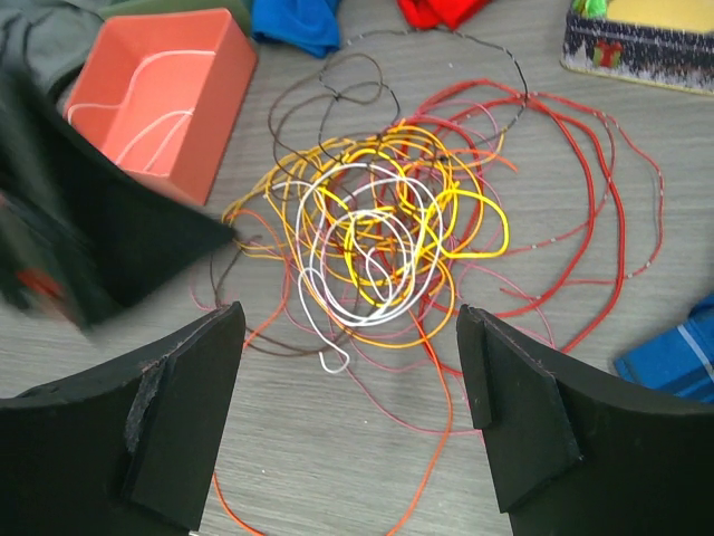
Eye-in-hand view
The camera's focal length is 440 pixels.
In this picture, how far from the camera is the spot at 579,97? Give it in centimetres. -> 36.2
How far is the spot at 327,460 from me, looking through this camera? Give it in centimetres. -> 33.4
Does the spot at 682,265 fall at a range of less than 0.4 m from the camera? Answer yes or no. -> Yes
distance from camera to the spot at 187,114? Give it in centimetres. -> 49.5
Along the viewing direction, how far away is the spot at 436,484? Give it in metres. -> 0.306
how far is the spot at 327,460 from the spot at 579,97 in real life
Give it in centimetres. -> 35.8
